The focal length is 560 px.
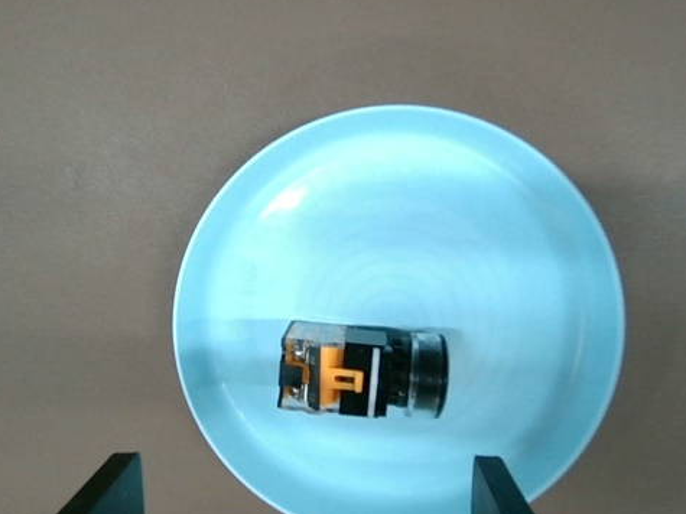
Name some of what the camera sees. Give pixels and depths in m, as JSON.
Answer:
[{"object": "switch", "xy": [360, 373], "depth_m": 0.215}, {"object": "plate", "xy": [511, 211], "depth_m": 0.234}]

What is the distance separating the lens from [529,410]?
244 mm

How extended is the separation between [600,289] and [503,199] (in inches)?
2.11

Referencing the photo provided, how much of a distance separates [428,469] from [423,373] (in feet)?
0.20

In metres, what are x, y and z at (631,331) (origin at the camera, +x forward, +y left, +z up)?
(0.244, -0.127, -0.033)

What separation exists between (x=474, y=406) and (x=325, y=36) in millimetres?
172

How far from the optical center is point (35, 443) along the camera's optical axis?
0.864 feet

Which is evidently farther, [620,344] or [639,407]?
[639,407]

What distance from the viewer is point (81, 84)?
244mm

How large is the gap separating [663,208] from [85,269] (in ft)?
0.84

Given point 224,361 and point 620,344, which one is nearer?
point 620,344

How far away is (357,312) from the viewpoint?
245 millimetres

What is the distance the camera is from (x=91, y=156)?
0.812 feet

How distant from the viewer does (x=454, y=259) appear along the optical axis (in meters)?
0.24

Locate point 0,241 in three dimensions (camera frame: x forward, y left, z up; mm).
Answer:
(254, 156, 7)

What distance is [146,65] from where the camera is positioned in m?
0.24

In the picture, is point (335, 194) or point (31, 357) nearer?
point (335, 194)

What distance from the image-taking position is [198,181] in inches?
9.70
